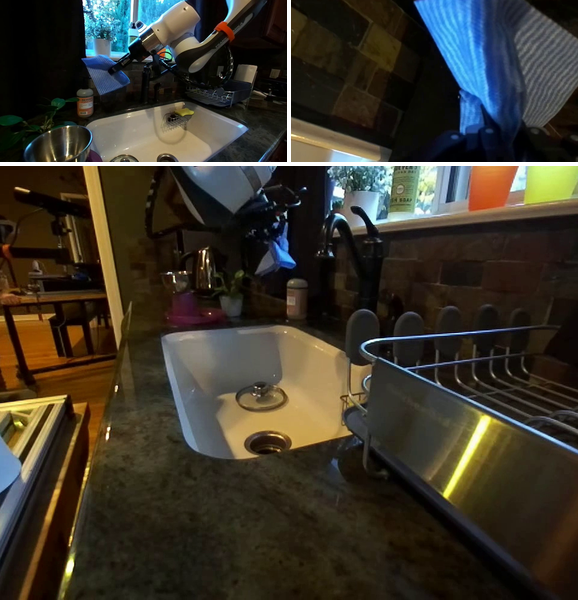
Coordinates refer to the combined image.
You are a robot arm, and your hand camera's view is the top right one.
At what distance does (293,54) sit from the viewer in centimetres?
27.8

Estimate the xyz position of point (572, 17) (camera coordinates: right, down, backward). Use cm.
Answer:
(20.5, -9.4, -35.6)

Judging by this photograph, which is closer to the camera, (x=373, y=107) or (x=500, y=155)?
(x=500, y=155)

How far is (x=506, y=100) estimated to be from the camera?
5.21 inches

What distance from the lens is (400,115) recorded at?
37.7cm

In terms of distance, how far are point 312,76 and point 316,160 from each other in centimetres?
9.4

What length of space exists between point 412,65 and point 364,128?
12.8cm

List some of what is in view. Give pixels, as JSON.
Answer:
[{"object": "cloth", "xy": [476, 48]}]

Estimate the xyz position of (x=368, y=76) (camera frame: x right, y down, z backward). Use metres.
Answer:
(-0.090, -0.006, -0.343)

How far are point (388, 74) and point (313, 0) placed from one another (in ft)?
0.419

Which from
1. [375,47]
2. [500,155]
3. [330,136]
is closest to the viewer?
[500,155]

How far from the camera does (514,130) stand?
130 mm

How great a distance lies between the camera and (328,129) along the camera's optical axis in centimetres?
27.2

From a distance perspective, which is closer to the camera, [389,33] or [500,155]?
[500,155]

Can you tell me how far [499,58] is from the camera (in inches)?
5.30

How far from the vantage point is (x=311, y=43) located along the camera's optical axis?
293 millimetres

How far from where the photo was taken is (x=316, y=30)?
297mm

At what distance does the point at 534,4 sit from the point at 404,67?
0.218 metres
